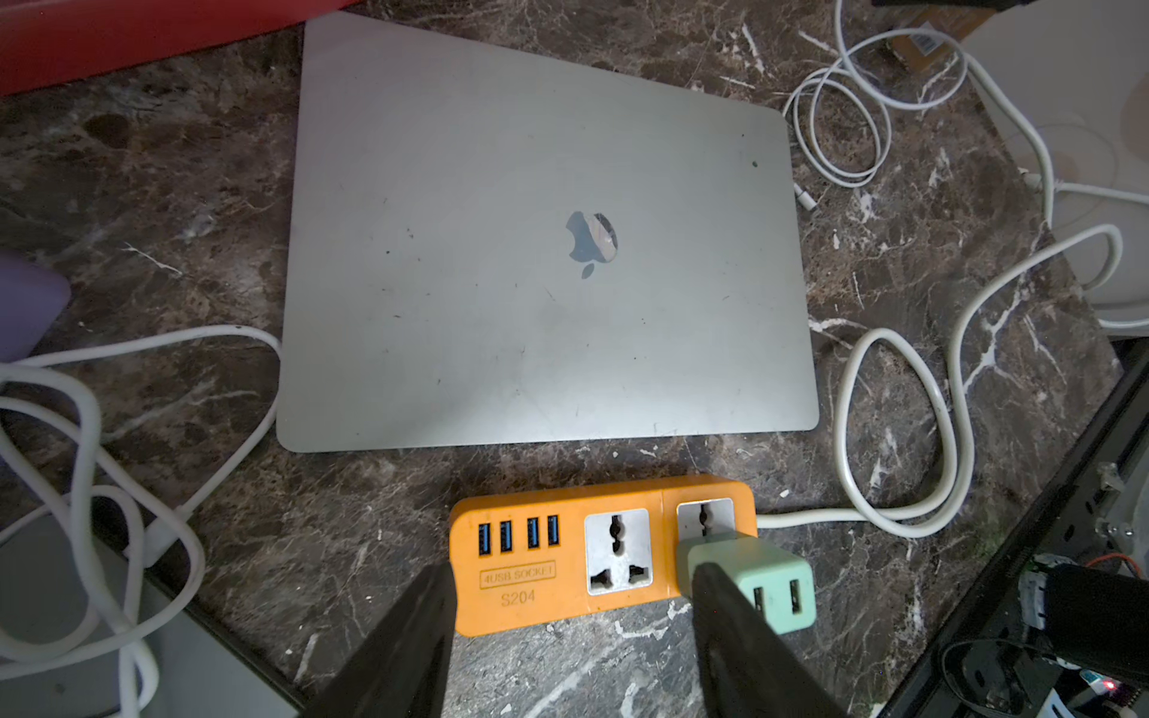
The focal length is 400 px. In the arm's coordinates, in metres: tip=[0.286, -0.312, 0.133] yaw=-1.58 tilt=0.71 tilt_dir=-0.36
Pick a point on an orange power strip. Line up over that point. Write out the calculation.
Orange power strip: pixel (560, 505)
Going straight down, the gripper lands at: (511, 518)
Error right in the picture ≈ 0.023 m
Error up in the picture ≈ 0.004 m
Picture right, in the arm's axes = (cos(yaw), sin(yaw)) = (cos(-1.58), sin(-1.58)) = (-0.009, -1.000)
Picture up, in the arm's axes = (-sin(yaw), cos(yaw)) = (1.000, -0.009)
Move = error right × picture right + error up × picture up = 0.023 × (-0.009, -1.000) + 0.004 × (1.000, -0.009) = (0.004, -0.023) m
Goal = tip + move = (0.286, -0.312) + (0.004, -0.023) = (0.290, -0.335) m
Distance to move = √(0.004² + (-0.023)²) = 0.023 m
Lined up before the move (within 0.02 m)? 0.023 ≥ 0.02, so no
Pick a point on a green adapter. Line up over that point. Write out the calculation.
Green adapter: pixel (765, 585)
Going straight down, the gripper lands at: (511, 518)
Error right in the picture ≈ 0.097 m
Error up in the picture ≈ -0.022 m
Picture right, in the arm's axes = (cos(yaw), sin(yaw)) = (cos(-1.58), sin(-1.58)) = (-0.009, -1.000)
Picture up, in the arm's axes = (-sin(yaw), cos(yaw)) = (1.000, -0.009)
Move = error right × picture right + error up × picture up = 0.097 × (-0.009, -1.000) + (-0.022) × (1.000, -0.009) = (-0.023, -0.097) m
Goal = tip + move = (0.286, -0.312) + (-0.023, -0.097) = (0.263, -0.409) m
Distance to move = √((-0.023)² + (-0.097)²) = 0.100 m
Lined up before the move (within 0.02 m)? 0.100 ≥ 0.02, so no
